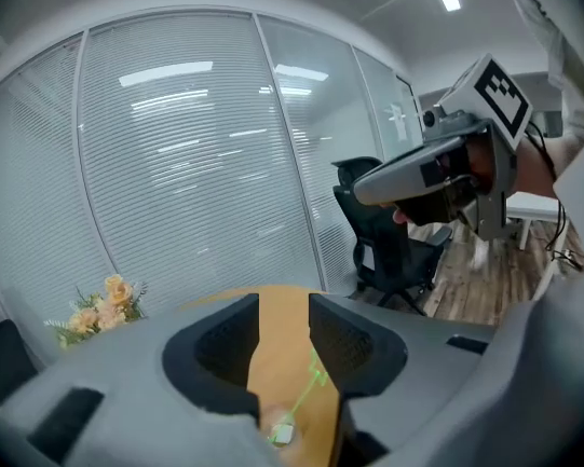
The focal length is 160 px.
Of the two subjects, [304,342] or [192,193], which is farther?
[192,193]

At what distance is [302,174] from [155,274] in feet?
3.166

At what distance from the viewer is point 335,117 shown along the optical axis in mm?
1017

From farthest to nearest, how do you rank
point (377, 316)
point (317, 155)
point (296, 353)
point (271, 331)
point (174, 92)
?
point (317, 155), point (174, 92), point (271, 331), point (296, 353), point (377, 316)

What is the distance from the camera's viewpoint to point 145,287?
60.5 cm

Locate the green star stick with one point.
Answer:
(315, 374)

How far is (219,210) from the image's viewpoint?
2.461 feet

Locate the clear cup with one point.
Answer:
(279, 434)

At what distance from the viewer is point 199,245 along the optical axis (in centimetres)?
72.6

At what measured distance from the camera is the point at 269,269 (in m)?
0.959

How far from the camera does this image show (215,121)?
0.643 m

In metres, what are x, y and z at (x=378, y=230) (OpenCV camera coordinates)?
(0.463, -0.011, 0.820)

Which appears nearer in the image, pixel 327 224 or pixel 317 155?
pixel 317 155

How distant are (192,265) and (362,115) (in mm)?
1716

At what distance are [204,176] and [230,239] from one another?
13.49 inches

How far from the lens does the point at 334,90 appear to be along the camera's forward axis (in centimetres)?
97.2

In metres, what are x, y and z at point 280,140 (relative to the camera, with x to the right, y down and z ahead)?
(-0.066, -0.535, 0.844)

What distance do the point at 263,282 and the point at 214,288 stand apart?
288mm

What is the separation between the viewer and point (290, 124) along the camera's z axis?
84.8 cm
